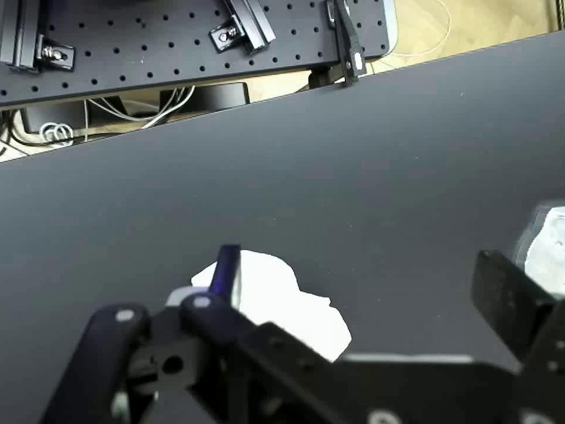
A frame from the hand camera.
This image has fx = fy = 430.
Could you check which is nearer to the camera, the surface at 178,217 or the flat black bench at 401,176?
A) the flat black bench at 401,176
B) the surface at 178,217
B

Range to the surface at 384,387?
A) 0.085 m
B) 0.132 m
A

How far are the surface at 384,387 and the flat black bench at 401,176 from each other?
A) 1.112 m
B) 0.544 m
B

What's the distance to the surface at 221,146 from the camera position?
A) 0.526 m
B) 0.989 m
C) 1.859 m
A

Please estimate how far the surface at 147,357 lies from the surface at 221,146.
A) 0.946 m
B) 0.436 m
B

